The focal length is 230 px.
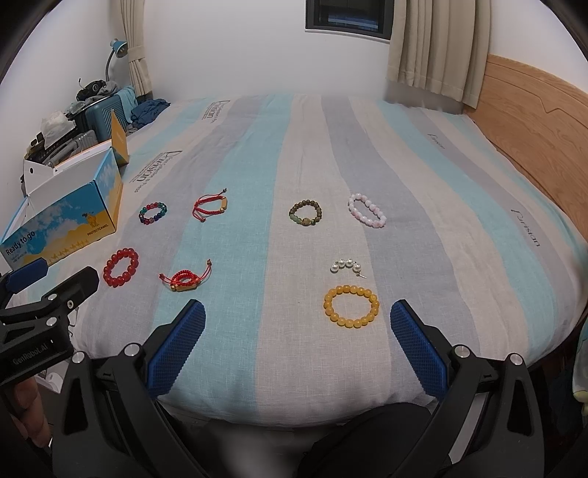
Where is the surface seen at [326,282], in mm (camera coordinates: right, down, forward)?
(35, 57, 294)

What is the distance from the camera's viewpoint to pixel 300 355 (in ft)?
0.74

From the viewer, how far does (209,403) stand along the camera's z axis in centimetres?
18.4

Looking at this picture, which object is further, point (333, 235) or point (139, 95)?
point (139, 95)

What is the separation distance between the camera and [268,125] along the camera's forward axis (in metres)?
0.78

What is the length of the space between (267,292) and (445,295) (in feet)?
0.84

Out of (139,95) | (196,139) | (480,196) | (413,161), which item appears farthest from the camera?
(139,95)

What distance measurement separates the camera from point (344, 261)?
1.032ft

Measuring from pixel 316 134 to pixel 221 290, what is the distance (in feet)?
2.07

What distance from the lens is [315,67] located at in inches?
39.15

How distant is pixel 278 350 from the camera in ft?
0.75

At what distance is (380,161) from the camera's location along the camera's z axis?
57.1 cm

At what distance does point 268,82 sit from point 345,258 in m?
1.20

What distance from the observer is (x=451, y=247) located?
0.34 meters

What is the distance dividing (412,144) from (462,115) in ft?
2.74

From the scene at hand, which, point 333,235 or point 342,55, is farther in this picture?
point 342,55

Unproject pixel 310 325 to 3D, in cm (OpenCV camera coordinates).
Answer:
(1.3, 10.1, 25.1)
